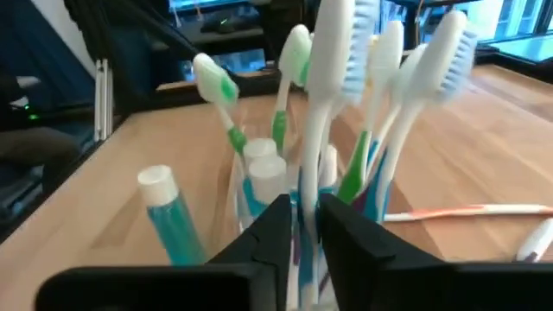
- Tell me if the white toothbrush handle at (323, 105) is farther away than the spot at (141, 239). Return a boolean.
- False
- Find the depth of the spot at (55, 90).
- 226.4cm
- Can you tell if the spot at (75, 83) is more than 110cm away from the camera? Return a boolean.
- True
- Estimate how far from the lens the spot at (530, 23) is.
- 302.7cm
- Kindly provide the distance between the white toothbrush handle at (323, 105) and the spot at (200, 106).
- 49.8cm
